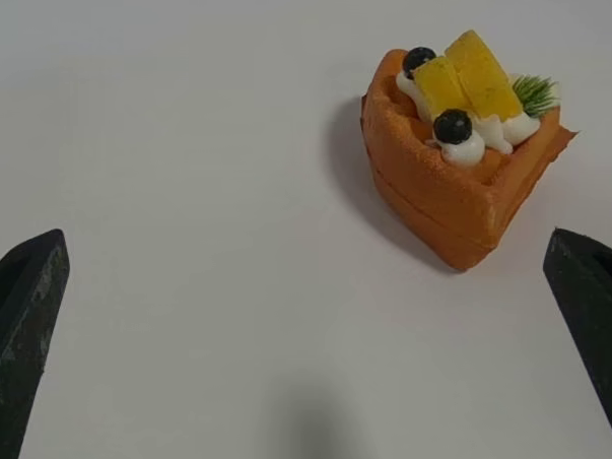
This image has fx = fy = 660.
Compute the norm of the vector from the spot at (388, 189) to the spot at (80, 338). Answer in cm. 16.1 cm
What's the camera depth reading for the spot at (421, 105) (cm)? 31.9 cm
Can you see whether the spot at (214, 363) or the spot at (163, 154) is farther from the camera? the spot at (163, 154)
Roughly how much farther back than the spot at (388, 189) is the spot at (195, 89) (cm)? 7.4 cm
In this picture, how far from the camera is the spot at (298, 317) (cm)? 29.1 cm
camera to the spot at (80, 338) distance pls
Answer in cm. 27.9 cm
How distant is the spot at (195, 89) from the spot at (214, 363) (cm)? 19.0 cm
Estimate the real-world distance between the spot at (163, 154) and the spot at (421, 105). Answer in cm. 14.0 cm
